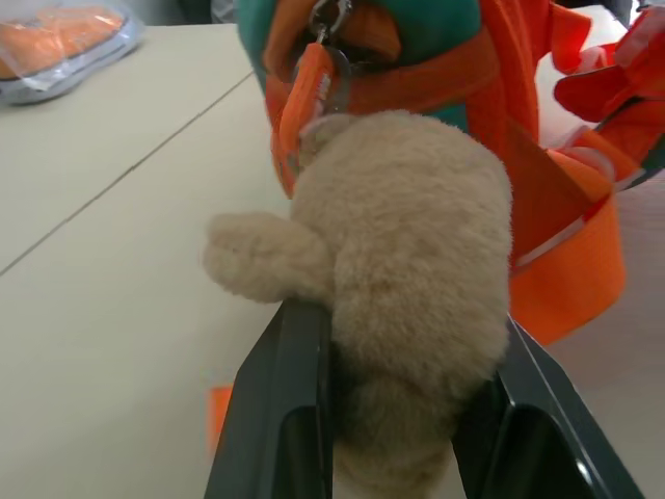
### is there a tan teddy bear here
Yes.

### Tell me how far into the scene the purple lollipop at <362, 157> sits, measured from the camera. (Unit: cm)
Purple lollipop not visible.

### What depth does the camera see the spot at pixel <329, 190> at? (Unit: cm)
About 7.3 centimetres.

